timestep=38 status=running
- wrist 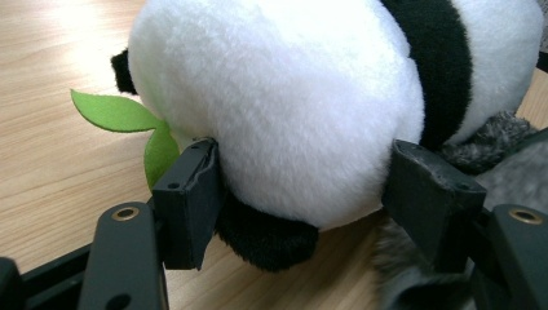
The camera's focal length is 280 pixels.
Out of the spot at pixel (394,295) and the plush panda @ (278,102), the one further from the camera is the spot at pixel (394,295).
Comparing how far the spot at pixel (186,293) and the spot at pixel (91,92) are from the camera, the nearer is the spot at pixel (186,293).
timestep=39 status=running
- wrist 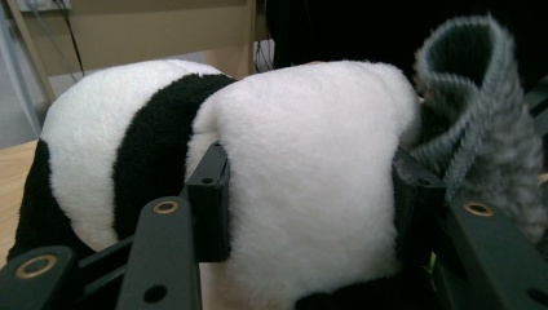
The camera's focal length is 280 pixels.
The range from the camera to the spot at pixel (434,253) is 74 millimetres.
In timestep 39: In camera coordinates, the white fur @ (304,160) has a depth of 76 millimetres.
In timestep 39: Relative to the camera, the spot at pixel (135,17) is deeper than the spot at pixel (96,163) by 1274 millimetres.
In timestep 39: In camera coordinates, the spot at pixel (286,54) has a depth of 1690 millimetres.
